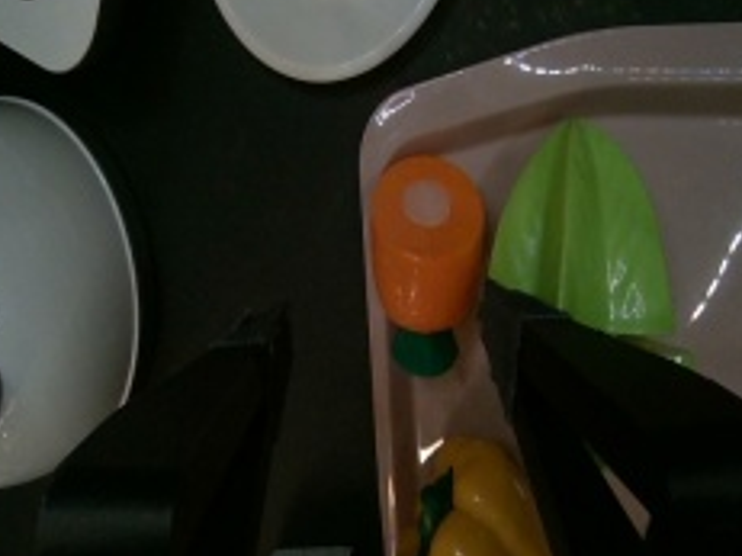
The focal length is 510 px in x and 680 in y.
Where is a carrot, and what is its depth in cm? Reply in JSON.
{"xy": [432, 245], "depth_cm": 15.0}
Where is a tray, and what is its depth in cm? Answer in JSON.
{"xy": [689, 91], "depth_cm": 14.4}
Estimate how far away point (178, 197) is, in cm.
20.4
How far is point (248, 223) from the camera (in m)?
0.196
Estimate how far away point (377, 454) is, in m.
0.191
